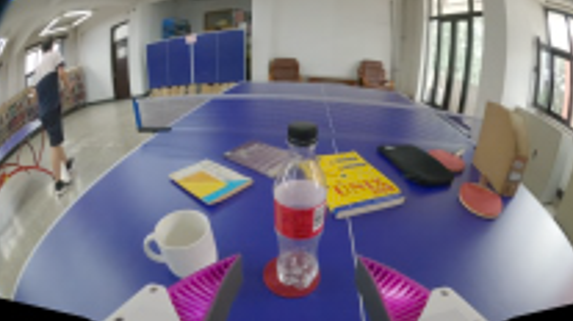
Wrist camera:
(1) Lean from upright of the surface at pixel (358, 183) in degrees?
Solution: 88°
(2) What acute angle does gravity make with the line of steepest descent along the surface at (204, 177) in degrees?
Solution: 89°
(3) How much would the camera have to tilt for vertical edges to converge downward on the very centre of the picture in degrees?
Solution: 64°
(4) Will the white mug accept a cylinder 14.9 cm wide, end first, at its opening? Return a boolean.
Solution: False
